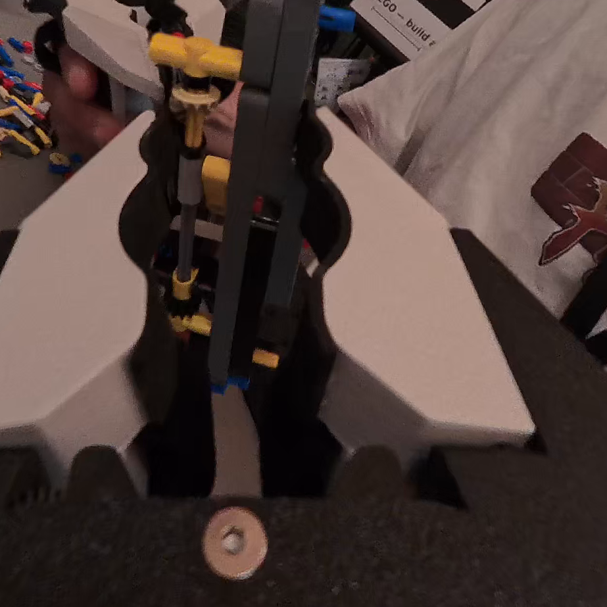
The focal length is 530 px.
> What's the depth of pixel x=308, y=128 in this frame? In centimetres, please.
approximately 12.0 centimetres
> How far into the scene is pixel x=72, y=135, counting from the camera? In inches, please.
approximately 9.1 inches
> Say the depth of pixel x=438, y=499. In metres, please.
approximately 0.073 metres
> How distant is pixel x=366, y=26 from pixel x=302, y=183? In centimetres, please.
approximately 74.4 centimetres
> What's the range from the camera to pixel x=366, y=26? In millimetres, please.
approximately 755 millimetres
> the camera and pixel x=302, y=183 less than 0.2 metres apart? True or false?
true
